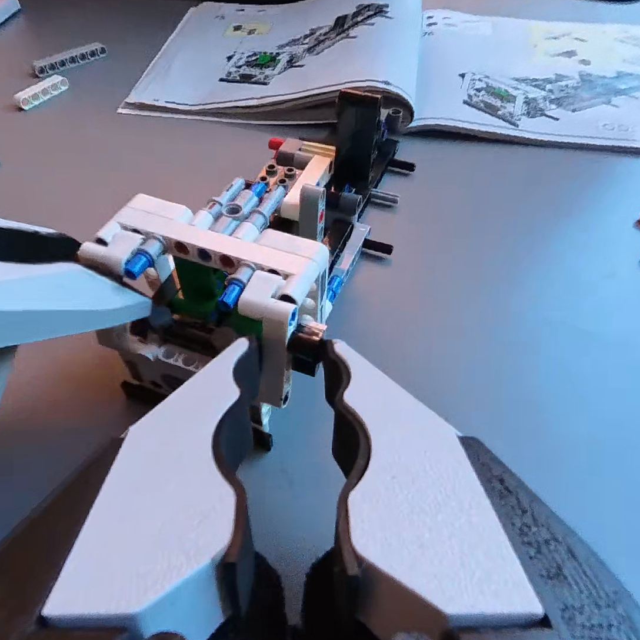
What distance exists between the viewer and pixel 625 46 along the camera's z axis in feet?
1.32

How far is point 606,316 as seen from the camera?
221 millimetres

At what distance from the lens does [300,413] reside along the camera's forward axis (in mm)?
182

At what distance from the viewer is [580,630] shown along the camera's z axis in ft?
0.19

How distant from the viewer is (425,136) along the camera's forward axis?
1.053 ft

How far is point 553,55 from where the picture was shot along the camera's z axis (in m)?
0.39

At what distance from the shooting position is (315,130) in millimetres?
322

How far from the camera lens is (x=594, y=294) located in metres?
0.23
